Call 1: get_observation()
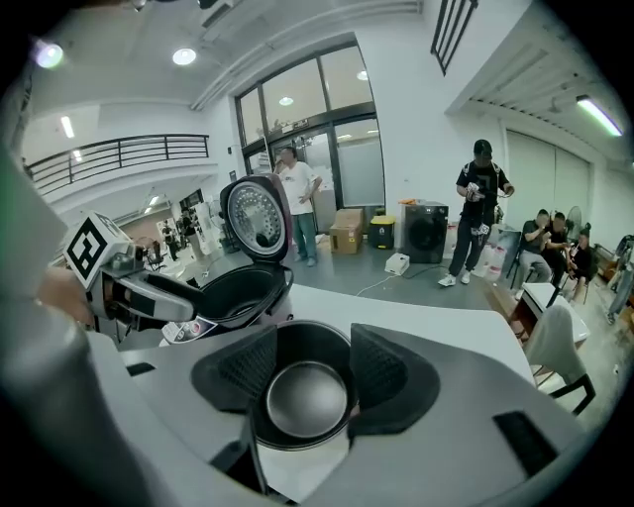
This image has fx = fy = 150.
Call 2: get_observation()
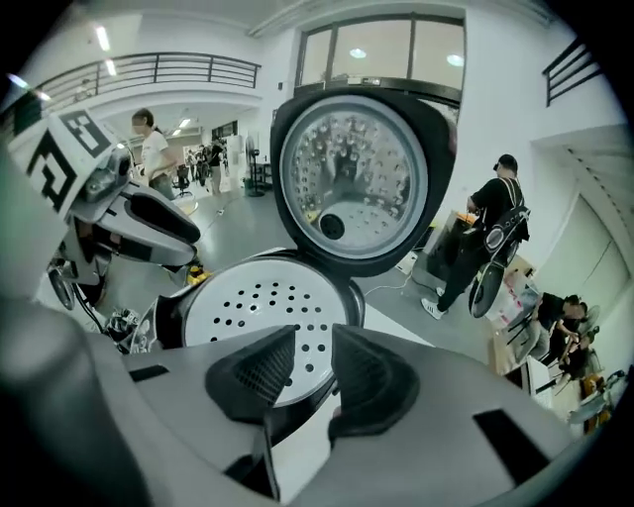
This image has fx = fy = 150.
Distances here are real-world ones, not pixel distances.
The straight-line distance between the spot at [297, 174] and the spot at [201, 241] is 8 feet.
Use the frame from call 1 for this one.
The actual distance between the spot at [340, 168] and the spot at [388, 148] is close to 3 feet.
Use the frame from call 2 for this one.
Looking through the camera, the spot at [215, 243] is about 6 feet away.
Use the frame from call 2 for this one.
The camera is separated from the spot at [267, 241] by 7 feet.
